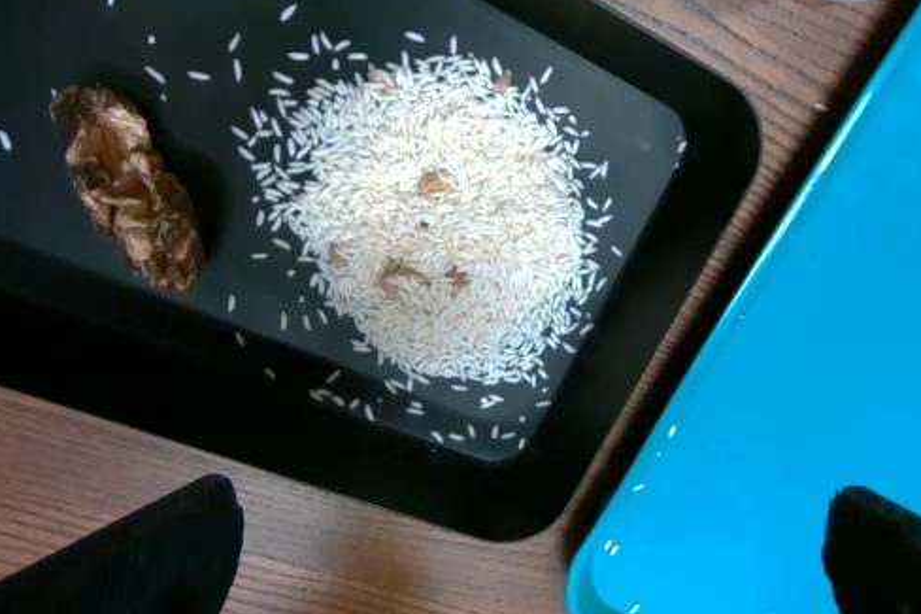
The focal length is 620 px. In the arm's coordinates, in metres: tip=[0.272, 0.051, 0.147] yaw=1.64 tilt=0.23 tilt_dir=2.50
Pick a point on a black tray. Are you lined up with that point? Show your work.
Black tray: at (53, 325)
Spot straight below the gripper: (474, 275)
Offset right in the image ≈ -0.150 m
Offset up in the image ≈ -0.015 m
Image right, in the arm's axes = (cos(yaw), sin(yaw)) = (cos(1.64), sin(1.64)) = (-0.069, 0.998)
Image up, in the arm's axes = (-sin(yaw), cos(yaw)) = (-0.998, -0.069)
Move = offset right × image right + offset up × image up = -0.150 × (-0.069, 0.998) + (-0.015) × (-0.998, -0.069) = (0.025, -0.149) m
Goal = tip + move = (0.272, 0.051) + (0.025, -0.149) = (0.297, -0.098) m
Length of the move = √(0.025² + (-0.149)²) = 0.151 m
Lined up (within 0.02 m)? 0.151 ≥ 0.02, so no
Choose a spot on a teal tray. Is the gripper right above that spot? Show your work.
Teal tray: at (914, 369)
Spot straight below the gripper: (474, 275)
Offset right in the image ≈ 0.206 m
Offset up in the image ≈ -0.053 m
Image right, in the arm's axes = (cos(yaw), sin(yaw)) = (cos(1.64), sin(1.64)) = (-0.069, 0.998)
Image up, in the arm's axes = (-sin(yaw), cos(yaw)) = (-0.998, -0.069)
Move = offset right × image right + offset up × image up = 0.206 × (-0.069, 0.998) + (-0.053) × (-0.998, -0.069) = (0.039, 0.209) m
Goal = tip + move = (0.272, 0.051) + (0.039, 0.209) = (0.311, 0.260) m
Length of the move = √(0.039² + 0.209²) = 0.213 m
Lined up (within 0.02 m)? 0.213 ≥ 0.02, so no
